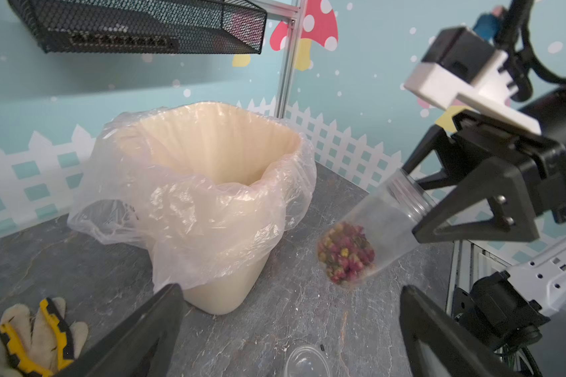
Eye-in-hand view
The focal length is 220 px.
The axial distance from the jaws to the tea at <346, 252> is 108 mm.
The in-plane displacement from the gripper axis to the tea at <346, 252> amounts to 58 mm right and 86 mm down.
